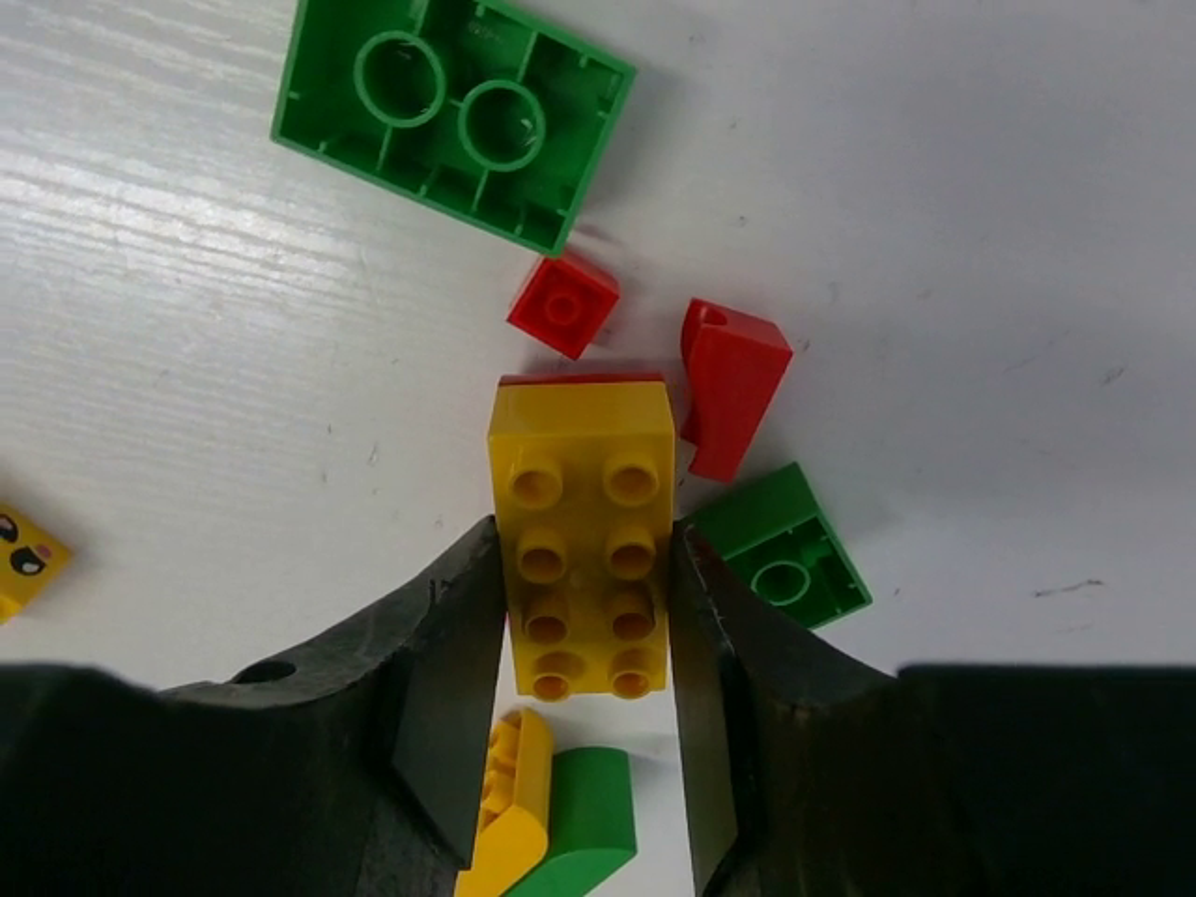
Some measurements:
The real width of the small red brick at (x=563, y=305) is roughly 1.7 cm.
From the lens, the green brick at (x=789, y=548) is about 15.9 cm away.
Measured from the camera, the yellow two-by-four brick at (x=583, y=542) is 13.5 cm away.
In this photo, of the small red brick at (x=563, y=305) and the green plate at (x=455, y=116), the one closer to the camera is the green plate.
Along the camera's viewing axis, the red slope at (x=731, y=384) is 14.4 cm out.
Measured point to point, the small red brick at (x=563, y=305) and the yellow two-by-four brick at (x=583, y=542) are 4.5 cm apart.
